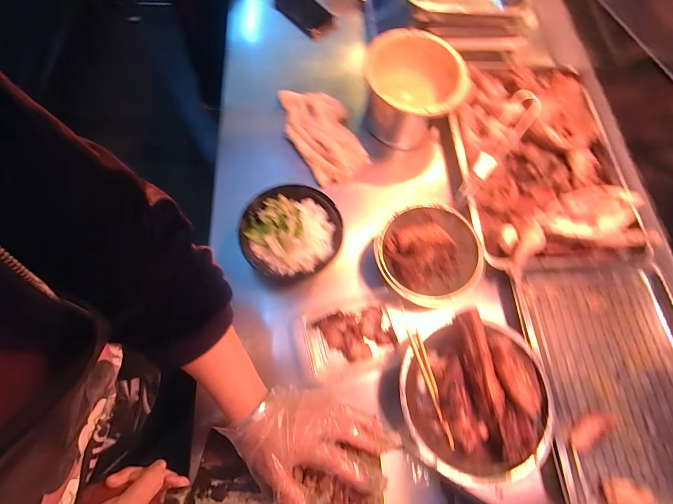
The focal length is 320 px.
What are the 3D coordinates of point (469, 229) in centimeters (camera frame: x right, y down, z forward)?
(23.6, -4.0, 56.8)

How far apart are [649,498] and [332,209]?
62.7 cm

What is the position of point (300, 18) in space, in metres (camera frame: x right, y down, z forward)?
(-0.091, -0.587, 0.804)

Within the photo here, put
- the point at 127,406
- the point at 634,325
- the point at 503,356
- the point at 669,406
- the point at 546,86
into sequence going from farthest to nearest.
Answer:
the point at 546,86, the point at 634,325, the point at 669,406, the point at 503,356, the point at 127,406

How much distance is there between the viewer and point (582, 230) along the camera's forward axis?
1.816 feet

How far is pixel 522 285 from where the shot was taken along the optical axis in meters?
0.56

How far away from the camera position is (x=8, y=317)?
154 millimetres

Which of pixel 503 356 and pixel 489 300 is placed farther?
pixel 489 300

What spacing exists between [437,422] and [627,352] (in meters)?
0.35

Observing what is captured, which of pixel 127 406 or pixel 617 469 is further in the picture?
pixel 617 469

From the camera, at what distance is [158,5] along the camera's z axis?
6.195 feet

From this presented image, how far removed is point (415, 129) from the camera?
2.245 ft

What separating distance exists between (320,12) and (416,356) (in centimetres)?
85.2

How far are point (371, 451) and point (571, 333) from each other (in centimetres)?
43.3

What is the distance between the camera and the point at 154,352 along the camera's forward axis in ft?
1.02

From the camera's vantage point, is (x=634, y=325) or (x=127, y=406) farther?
(x=634, y=325)

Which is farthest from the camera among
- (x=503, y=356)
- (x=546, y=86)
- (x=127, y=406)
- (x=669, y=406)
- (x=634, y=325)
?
(x=546, y=86)

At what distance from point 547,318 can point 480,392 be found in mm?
214

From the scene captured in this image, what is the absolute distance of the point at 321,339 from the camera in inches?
21.08

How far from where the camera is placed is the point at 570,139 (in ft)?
2.11

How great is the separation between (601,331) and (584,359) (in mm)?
64

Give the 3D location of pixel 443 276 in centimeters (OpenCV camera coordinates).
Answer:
(18.7, 4.3, 56.0)

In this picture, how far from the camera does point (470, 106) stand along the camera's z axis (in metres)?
0.69
